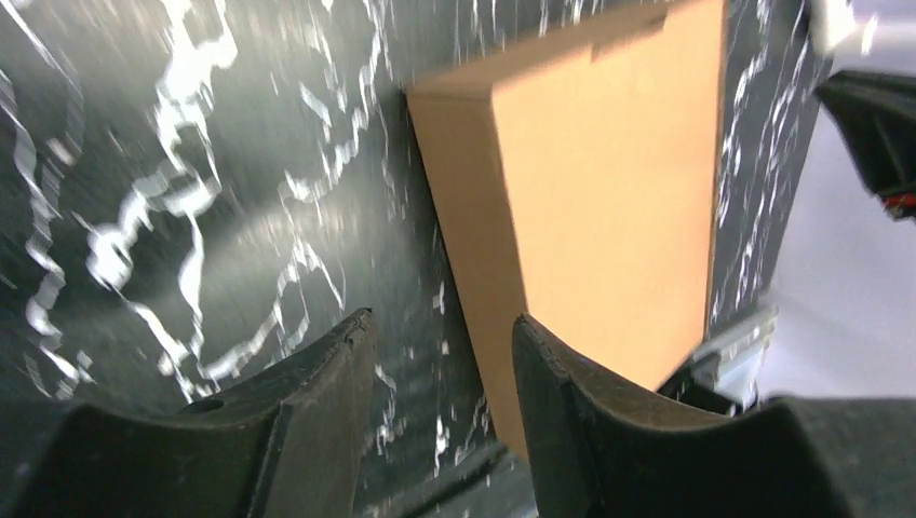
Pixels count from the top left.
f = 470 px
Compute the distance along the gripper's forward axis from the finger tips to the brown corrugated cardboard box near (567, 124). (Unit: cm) 10 centimetres
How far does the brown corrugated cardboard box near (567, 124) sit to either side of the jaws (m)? 0.05 metres to the right
